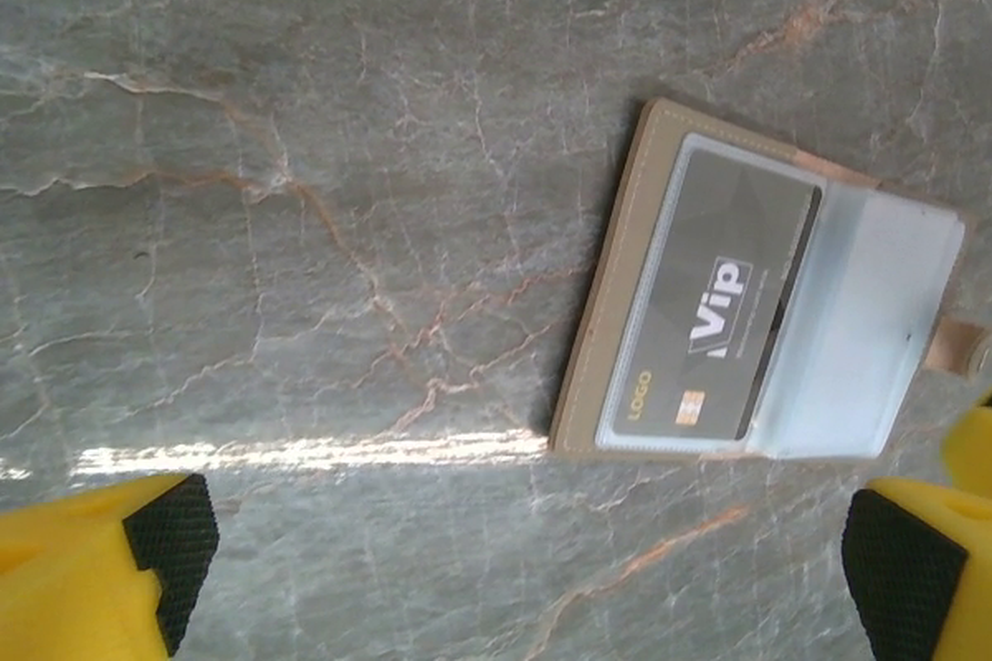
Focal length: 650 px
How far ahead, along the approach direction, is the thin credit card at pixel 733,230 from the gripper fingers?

About 4.2 in

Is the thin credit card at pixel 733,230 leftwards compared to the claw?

Nope

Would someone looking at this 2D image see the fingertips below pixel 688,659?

Nope

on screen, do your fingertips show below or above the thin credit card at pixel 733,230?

Below

